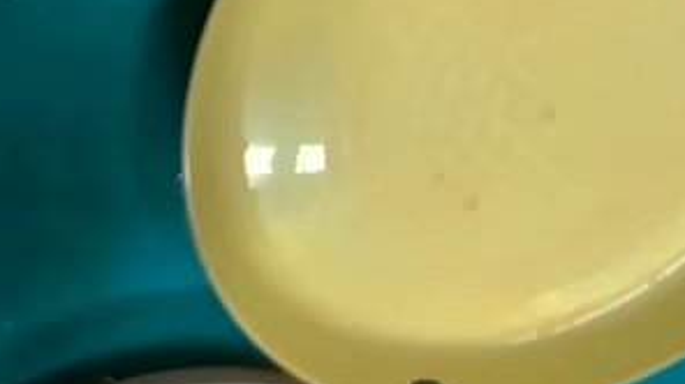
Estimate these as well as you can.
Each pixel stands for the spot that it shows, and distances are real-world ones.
d(the spot at (197, 15), the spot at (676, 193)) ... 150 millimeters.
farther from camera (the spot at (234, 375) vs the spot at (197, 15)) ... The spot at (234, 375).
the spot at (531, 160) depth from viewpoint ... 218 millimeters.
sensor-to-spot at (505, 244) distance ... 230 millimeters.
